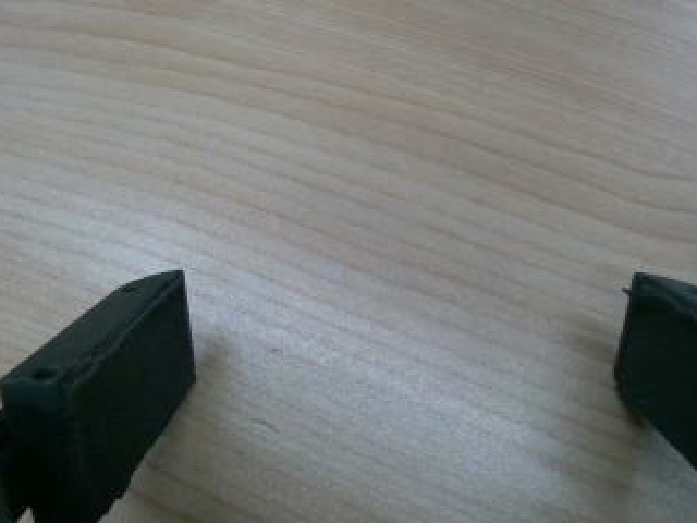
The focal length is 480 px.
> How far away from the viewer does pixel x=595, y=356 sit, in centimetres?
10.1
> How far does the camera sit from pixel x=567, y=321, in centimetres?
10.4
> How far is pixel x=253, y=57 from where the picture was taken, in centimetres?
14.3
